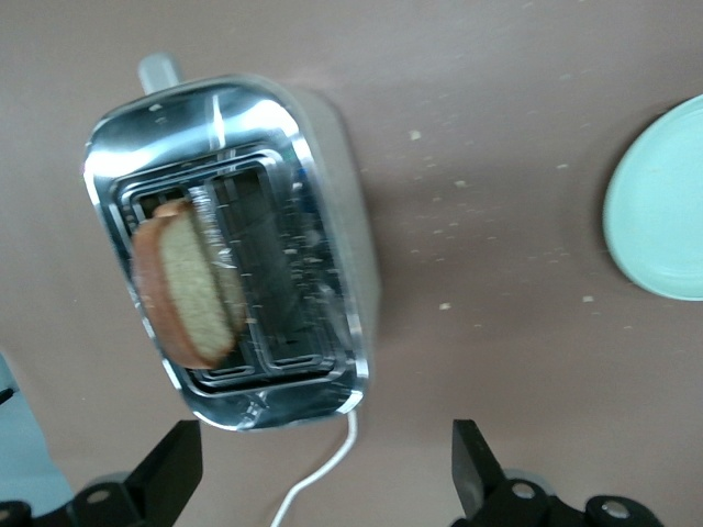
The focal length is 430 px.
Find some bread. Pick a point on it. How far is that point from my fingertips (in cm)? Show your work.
Where the fingertips would meet: at (328, 429), depth ≈ 16.4 cm
Bread: at (191, 296), depth ≈ 26.1 cm
Ahead = object depth − fingertip depth = 26.1 − 16.4 = 9.7 cm
Right of the fingertips ≈ -9.0 cm
Down from the fingertips ≈ -4.4 cm
Distance = √(ahead² + right² + down²) = √(9.7² + (-9.0)² + (-4.4)²) = 13.9 cm
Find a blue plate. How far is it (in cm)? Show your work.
Pixel: (653, 213)
Opposite edges: (653, 124), (653, 291)
Span in the image = 291 − 124 = 167 px
Real span ≈ 16.2 cm
Distance from the camera = focal length × real span / span in the image = 430 × 16.2 / 167 = 41.7 cm
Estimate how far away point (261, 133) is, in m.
0.249
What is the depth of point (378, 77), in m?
0.399
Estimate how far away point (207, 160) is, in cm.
25.7
